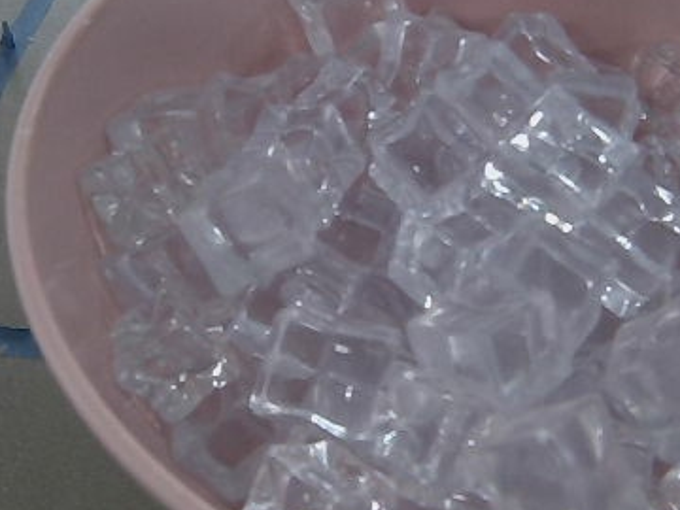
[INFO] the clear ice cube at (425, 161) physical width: 24 mm
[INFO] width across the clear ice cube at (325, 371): 23 mm
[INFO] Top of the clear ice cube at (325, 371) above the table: 62 mm
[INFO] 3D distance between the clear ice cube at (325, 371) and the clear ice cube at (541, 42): 114 mm
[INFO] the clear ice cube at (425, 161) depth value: 210 mm
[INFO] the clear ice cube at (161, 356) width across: 17 mm
